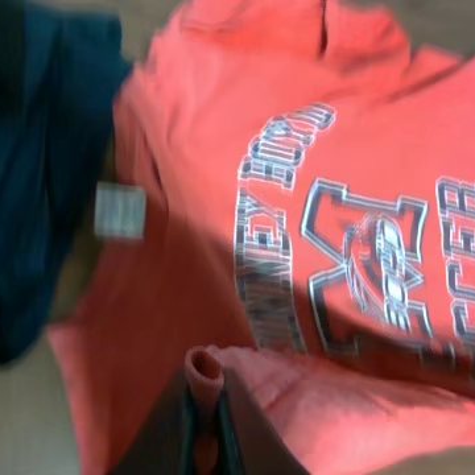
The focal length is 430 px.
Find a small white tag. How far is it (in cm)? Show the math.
Position in the image: (122, 199)
Edges: (118, 236), (122, 185)
Size in pixels = sqrt((122 - 118)^2 + (236 - 185)^2) = 51 px
Physical size: about 3.9 cm
Distance from the camera = focal length * physical size / size in pixels = 430 * 3.9 / 51 = 32.9 cm
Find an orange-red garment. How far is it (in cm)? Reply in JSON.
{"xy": [383, 182], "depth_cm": 37.2}
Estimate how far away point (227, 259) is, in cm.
32.4
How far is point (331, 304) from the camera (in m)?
0.328
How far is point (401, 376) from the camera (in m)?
0.320
